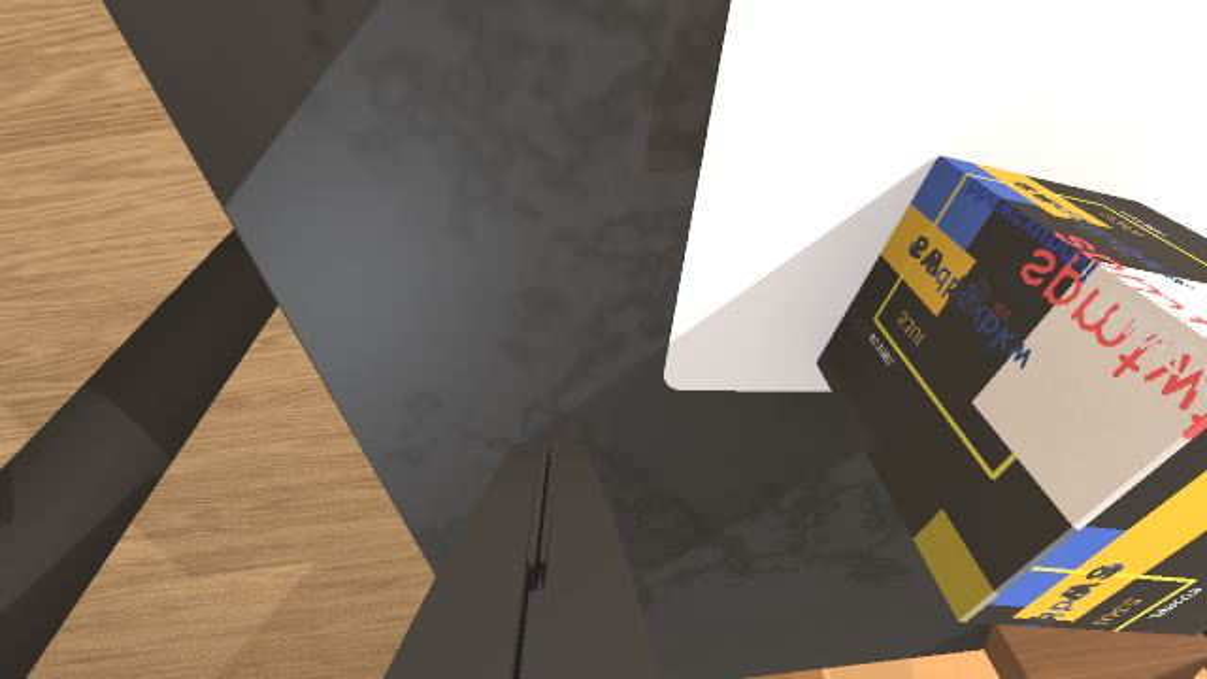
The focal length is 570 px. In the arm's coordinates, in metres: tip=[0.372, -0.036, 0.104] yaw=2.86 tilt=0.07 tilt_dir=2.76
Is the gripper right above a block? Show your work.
Block: pixel (1092, 653)
Going straight down, the gripper lands at: (553, 288)
Gap right in the image ≈ 0.290 m
Gap up in the image ≈ -0.227 m
Image right, in the arm's axes = (cos(yaw), sin(yaw)) = (cos(2.86), sin(2.86)) = (-0.961, 0.278)
Image up, in the arm's axes = (-sin(yaw), cos(yaw)) = (-0.278, -0.961)
Move = gap right · image right + gap up · image up = 0.290 · (-0.961, 0.278) + (-0.227) · (-0.278, -0.961) = (-0.216, 0.299) m
Goal = tip + move = (0.372, -0.036) + (-0.216, 0.299) = (0.156, 0.263) m
Distance to move = √((-0.216)² + 0.299²) = 0.369 m
Lined up (within 0.02 m)? 0.369 ≥ 0.02, so no
